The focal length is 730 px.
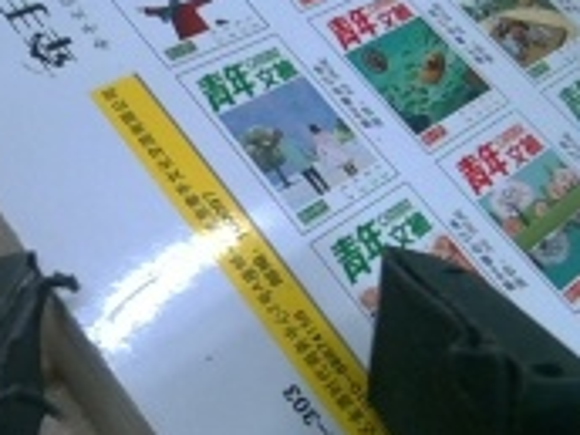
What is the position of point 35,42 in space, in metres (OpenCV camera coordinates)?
(-0.042, -0.029, 0.118)

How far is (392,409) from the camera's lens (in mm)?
91

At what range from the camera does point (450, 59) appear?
0.157 metres

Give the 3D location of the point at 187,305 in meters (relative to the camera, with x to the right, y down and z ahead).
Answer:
(-0.015, 0.013, 0.106)

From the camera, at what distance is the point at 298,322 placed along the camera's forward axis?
11.3 cm

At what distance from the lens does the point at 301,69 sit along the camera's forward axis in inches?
5.54

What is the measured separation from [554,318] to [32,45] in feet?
0.324

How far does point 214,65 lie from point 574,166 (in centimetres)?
7.3

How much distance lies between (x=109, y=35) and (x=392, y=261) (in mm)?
65

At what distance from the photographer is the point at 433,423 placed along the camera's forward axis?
0.082 m

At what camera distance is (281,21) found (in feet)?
0.475

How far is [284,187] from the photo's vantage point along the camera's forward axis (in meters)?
0.125

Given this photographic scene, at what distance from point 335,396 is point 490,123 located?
0.229 feet

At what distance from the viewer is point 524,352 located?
72 millimetres

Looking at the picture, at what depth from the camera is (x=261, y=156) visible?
0.126 m

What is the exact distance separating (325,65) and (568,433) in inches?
3.54

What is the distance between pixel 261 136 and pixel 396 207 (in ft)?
0.086

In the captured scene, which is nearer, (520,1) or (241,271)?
(241,271)

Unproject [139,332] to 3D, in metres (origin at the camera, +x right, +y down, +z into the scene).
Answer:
(-0.021, 0.016, 0.101)

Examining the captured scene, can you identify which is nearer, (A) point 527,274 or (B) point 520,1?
(A) point 527,274

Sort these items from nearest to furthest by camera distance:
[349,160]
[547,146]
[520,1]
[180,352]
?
[180,352] → [349,160] → [547,146] → [520,1]

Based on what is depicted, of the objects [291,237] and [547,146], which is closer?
[291,237]

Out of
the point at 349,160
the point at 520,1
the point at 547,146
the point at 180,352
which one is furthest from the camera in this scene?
the point at 520,1
